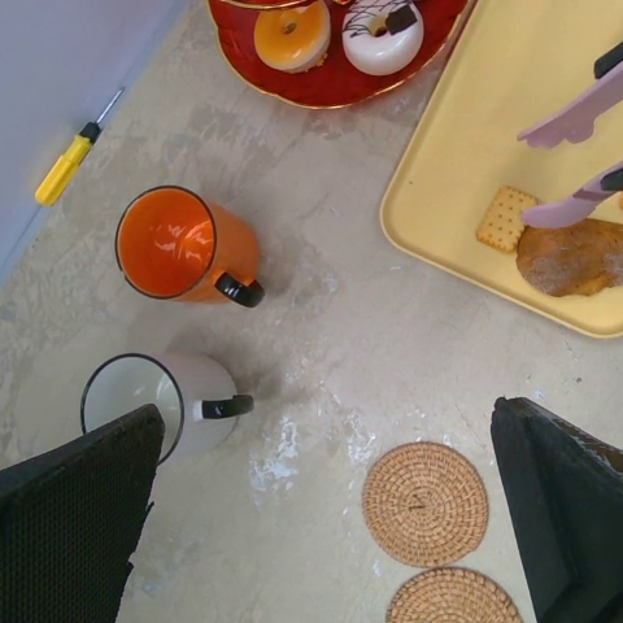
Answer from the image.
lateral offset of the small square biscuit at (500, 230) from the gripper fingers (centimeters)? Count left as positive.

-11.3

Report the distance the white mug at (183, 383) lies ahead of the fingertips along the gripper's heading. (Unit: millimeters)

157

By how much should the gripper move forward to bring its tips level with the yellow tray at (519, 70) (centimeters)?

36.8

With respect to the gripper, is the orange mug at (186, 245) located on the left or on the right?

left

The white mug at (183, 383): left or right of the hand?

left

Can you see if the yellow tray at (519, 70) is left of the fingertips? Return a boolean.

false

